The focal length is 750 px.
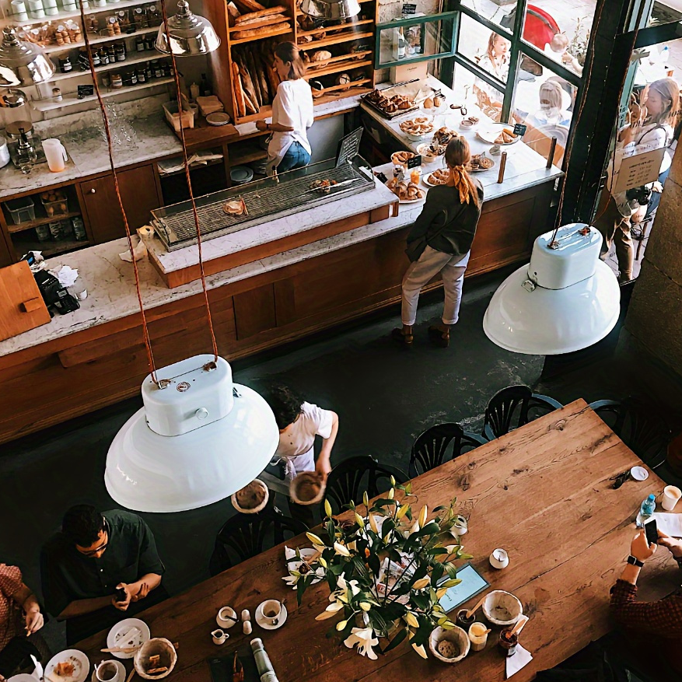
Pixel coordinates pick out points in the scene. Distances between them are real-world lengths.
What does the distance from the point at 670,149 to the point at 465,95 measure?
217 centimetres

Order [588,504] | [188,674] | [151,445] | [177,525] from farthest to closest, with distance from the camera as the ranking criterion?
[177,525]
[588,504]
[188,674]
[151,445]

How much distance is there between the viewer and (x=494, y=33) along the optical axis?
6330 millimetres

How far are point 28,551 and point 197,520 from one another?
969mm

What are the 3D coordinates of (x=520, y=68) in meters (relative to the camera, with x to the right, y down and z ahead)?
(1.46, -2.21, 6.17)

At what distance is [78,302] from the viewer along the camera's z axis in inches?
186

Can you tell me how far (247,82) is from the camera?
240 inches

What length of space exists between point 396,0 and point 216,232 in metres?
2.93

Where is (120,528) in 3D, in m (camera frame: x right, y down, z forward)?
(-0.99, 0.84, 3.36)

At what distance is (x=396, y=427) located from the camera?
5030 millimetres

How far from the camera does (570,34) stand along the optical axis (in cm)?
555

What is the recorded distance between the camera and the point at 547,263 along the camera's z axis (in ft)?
8.48

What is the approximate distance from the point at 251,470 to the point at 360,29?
5224 millimetres

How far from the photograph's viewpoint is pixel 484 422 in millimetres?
4588

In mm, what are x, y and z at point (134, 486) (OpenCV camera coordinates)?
(-587, 413, 2131)

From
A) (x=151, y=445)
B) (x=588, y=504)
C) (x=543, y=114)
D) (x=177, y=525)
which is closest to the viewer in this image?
(x=151, y=445)

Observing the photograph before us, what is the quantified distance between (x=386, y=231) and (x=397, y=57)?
2.16 m

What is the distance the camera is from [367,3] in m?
6.32

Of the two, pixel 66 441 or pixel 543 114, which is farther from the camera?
pixel 543 114

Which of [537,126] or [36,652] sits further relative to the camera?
[537,126]

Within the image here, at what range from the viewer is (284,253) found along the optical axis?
5185 mm

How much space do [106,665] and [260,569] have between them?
0.75m

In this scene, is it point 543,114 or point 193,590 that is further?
point 543,114
